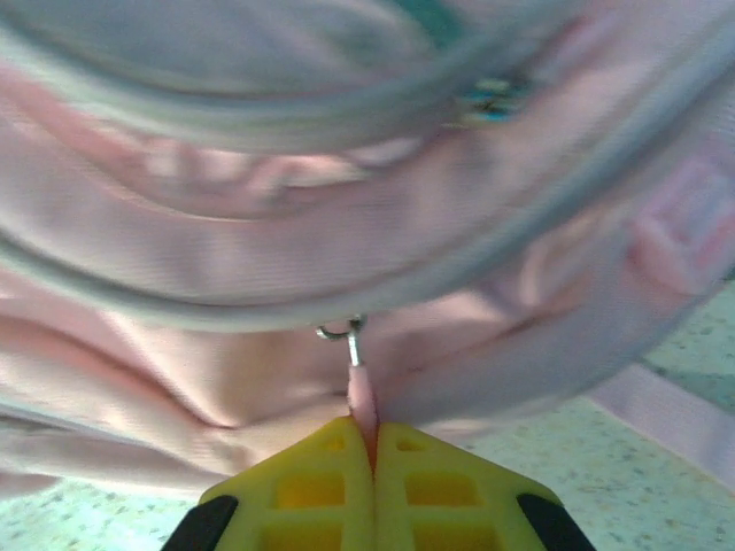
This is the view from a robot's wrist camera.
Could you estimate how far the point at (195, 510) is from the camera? ~6.1 cm.
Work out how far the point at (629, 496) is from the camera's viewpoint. ~17.6 cm.
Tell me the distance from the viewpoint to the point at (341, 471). ~7.1 cm.
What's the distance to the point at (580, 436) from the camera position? ~18.1 cm.
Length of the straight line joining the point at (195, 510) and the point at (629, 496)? ~18.0 cm.
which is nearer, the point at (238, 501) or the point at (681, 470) The point at (238, 501).
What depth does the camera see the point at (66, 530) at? ~17.3 cm.
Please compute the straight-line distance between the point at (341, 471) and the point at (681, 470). ~17.5 cm.
